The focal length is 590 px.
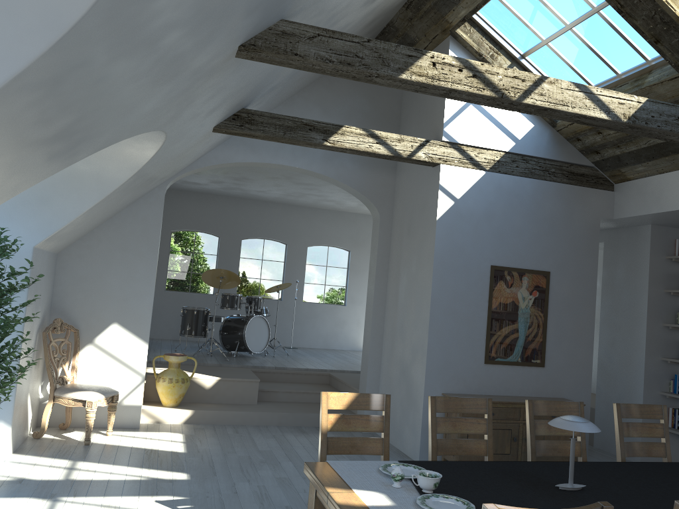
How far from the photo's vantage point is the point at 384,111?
7.39 metres

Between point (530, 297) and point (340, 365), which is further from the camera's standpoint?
point (340, 365)

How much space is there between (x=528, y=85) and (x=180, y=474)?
13.7 ft

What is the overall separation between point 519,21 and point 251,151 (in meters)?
3.22

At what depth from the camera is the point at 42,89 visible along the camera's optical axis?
93.5 inches

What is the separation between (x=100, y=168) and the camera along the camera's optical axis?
5.02 metres

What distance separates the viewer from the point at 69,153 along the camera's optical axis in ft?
11.1

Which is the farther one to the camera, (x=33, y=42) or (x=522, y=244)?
(x=522, y=244)

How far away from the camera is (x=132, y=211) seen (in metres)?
6.49

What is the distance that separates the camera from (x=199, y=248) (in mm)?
11809

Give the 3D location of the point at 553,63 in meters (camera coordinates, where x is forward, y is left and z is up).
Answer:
(6.16, -2.24, 2.00)

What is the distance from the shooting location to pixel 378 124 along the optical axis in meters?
7.36

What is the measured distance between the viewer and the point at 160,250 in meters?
11.5

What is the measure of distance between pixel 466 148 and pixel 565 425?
12.9 ft

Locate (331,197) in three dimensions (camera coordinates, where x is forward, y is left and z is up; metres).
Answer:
(10.94, 0.15, 1.07)

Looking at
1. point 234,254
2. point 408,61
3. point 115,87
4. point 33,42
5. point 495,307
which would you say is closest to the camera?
point 33,42

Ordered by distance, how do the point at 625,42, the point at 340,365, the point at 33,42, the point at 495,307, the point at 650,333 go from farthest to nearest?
the point at 340,365
the point at 650,333
the point at 495,307
the point at 625,42
the point at 33,42

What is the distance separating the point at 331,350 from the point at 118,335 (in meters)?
6.25

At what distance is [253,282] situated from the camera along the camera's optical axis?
12093mm

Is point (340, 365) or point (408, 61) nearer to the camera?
point (408, 61)

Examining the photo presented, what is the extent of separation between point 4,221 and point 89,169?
87 cm

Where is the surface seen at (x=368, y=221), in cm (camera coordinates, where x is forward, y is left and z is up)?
(1275, -63, 73)

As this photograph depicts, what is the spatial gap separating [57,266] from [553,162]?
5.53 metres
